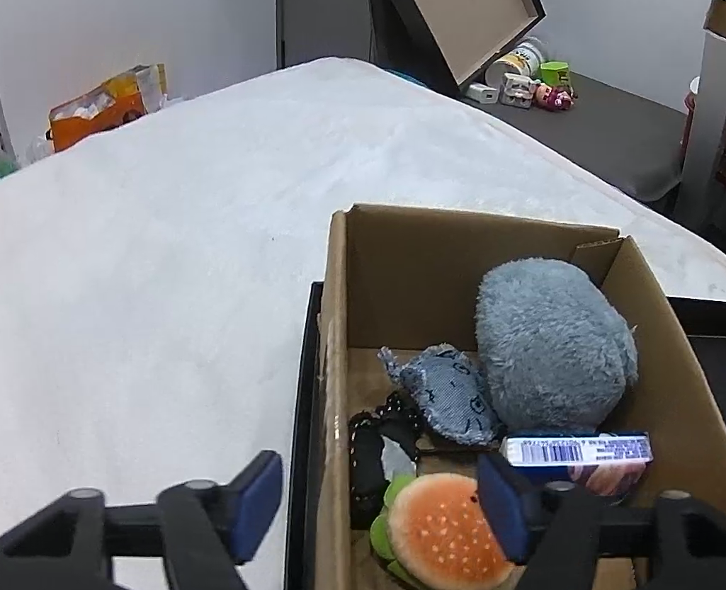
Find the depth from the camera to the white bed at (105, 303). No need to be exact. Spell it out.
thirty-five centimetres
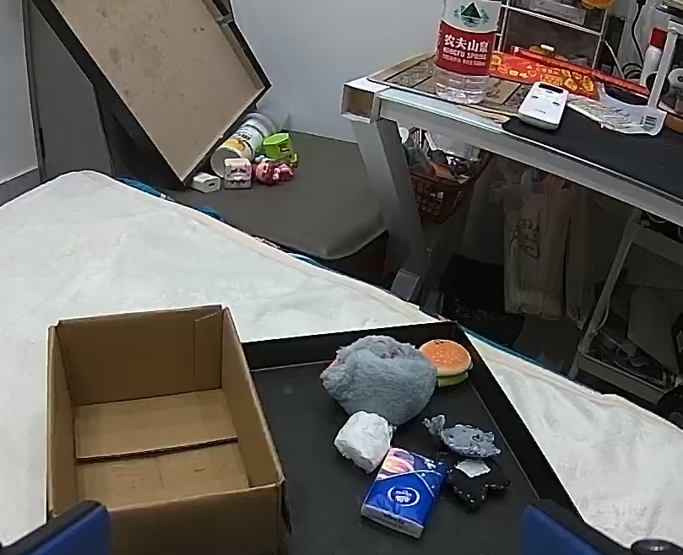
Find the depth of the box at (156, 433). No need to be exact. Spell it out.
fifty-one centimetres
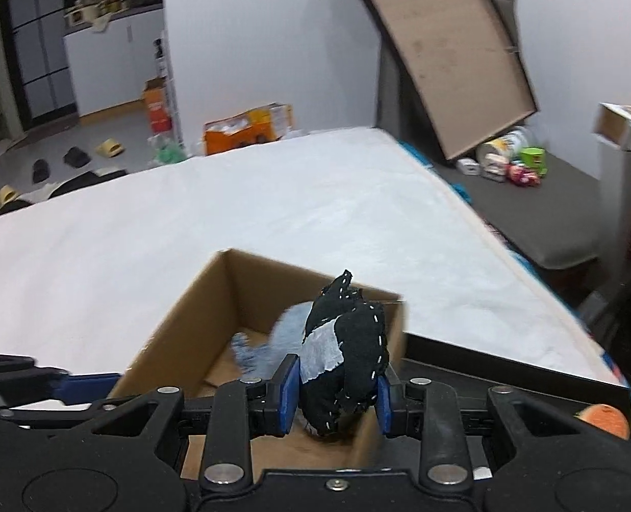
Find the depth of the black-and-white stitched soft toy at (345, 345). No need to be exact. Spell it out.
twelve centimetres
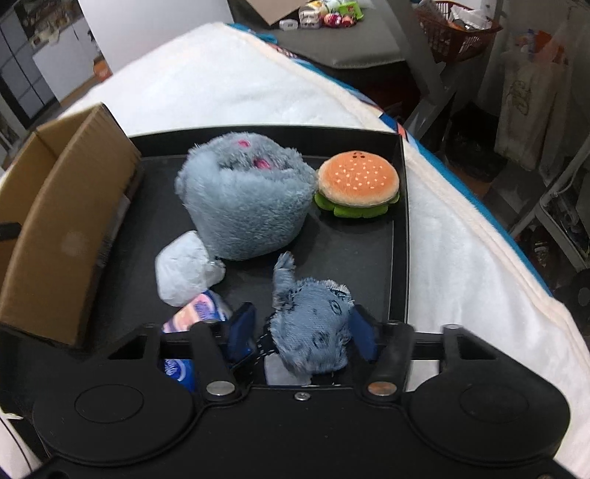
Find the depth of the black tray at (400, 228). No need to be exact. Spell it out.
seventeen centimetres
